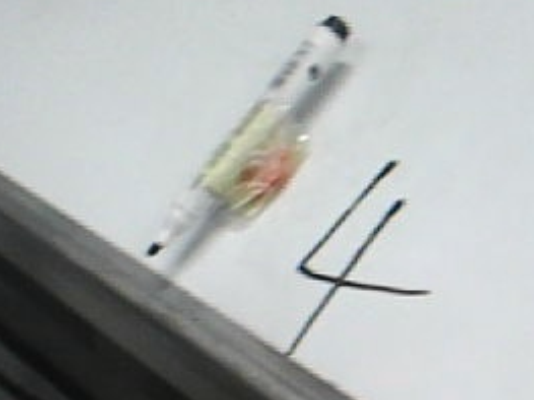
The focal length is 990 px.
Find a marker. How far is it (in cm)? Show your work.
Position in the image: (313, 57)
Edges: (176, 238), (343, 21)
Apparent size = √((343 − 176)² + (238 − 21)²) = 274 px
Physical size ≈ 12.3 cm
Depth = focal length × physical size ÷ apparent size = 990 × 12.3 ÷ 274 = 44.4 cm
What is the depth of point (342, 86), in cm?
44.9
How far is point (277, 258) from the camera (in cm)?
42.8
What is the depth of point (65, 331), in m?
0.652
